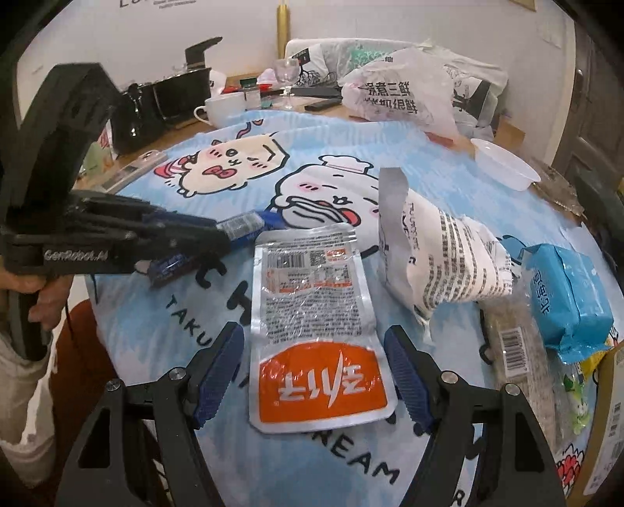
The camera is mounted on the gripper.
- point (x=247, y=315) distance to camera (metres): 0.132
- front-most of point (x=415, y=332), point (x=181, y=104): point (x=415, y=332)
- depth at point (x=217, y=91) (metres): 1.248
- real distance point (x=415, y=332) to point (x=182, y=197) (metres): 0.240
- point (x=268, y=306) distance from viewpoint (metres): 0.135
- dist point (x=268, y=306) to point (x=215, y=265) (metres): 0.053
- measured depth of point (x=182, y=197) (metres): 0.217
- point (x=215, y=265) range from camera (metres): 0.157
